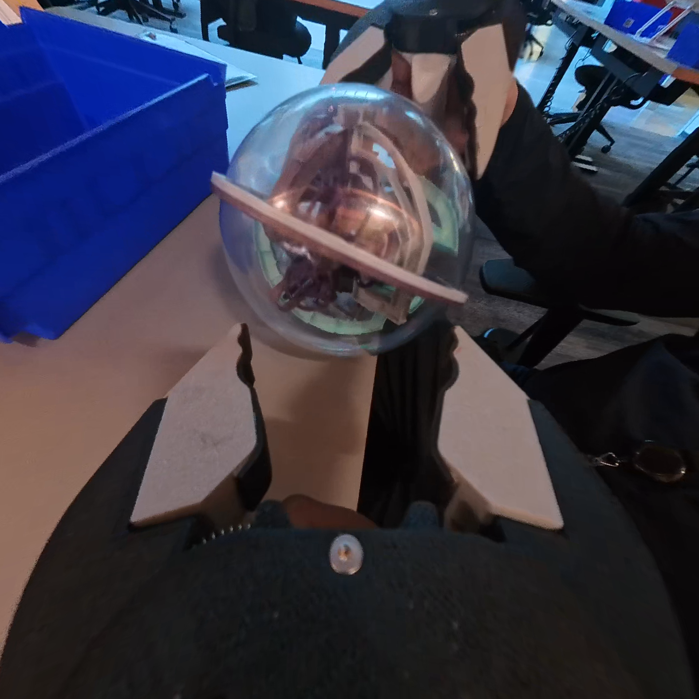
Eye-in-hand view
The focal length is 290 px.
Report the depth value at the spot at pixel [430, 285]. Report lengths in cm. That's 11.7 centimetres.
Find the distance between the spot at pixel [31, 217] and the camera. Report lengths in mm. It's roughly 169 millimetres from the lens.
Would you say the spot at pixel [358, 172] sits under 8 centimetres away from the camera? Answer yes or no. no
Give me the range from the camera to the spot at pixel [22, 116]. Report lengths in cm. That's 30.1 centimetres.
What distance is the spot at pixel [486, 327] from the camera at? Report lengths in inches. Close to 52.7 inches.
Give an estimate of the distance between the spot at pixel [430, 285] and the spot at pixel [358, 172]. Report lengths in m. Around 0.054 metres, point to point.
